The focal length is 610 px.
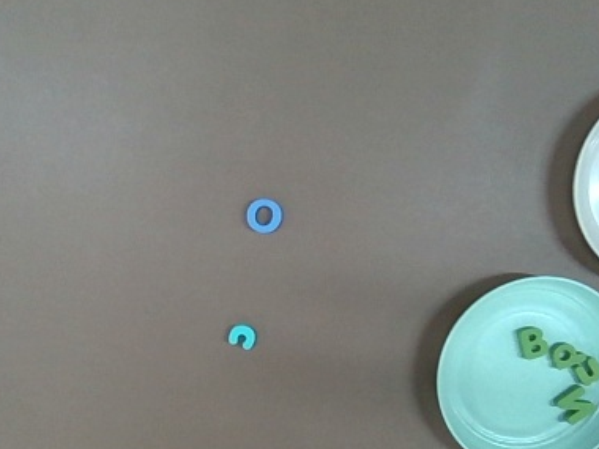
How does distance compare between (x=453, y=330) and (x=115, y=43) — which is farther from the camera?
(x=453, y=330)

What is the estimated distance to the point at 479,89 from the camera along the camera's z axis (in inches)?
24.29

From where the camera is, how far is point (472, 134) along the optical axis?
61.8cm

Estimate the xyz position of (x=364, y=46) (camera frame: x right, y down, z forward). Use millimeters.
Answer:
(59, -166, 597)

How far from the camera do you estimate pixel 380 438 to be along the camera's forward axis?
0.620 meters

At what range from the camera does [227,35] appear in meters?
0.577

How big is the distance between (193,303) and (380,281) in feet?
0.607

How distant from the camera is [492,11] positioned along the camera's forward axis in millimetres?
615

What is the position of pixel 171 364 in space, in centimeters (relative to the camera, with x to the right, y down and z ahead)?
(-12.6, 13.8, 58.3)

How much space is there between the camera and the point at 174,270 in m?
0.579

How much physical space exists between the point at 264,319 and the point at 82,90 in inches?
10.90

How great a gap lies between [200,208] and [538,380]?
0.380 meters

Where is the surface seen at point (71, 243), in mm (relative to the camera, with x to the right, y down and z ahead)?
(-217, 18, 562)

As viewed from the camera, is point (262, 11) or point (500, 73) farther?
point (500, 73)

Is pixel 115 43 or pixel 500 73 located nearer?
pixel 115 43

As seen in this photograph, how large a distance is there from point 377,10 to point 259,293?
0.289 m

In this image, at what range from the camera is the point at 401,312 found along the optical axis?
2.022 feet

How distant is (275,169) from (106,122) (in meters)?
0.165

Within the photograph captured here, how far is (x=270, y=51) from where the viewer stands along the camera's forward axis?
1.915ft

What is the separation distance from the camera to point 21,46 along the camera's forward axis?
0.547 meters

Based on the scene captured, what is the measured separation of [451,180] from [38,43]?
41.1 cm
